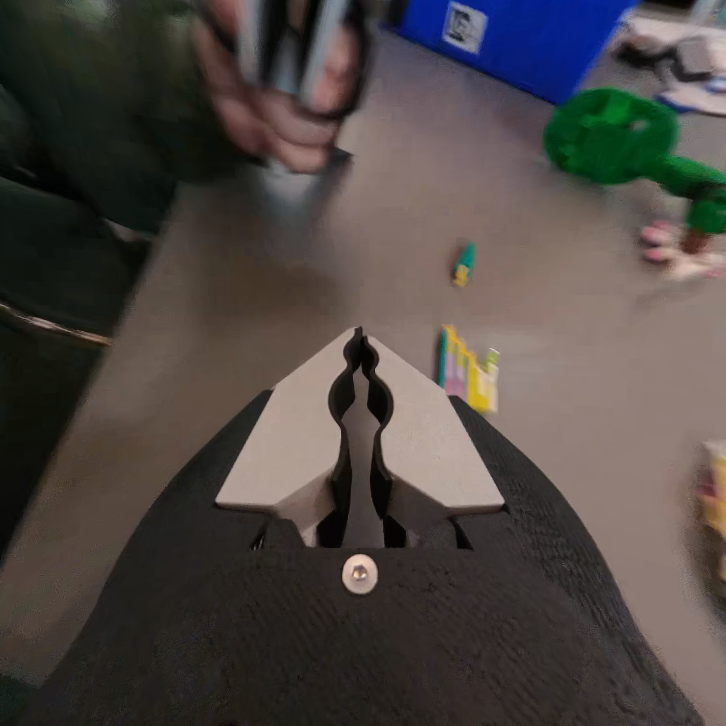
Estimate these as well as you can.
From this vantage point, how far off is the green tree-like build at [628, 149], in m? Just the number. 0.254
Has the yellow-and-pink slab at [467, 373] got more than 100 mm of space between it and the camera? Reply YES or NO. YES
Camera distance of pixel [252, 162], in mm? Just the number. 268
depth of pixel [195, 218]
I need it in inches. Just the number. 9.4
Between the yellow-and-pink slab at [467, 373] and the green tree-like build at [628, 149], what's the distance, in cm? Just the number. 24.9
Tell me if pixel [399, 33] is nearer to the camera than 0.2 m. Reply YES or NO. NO
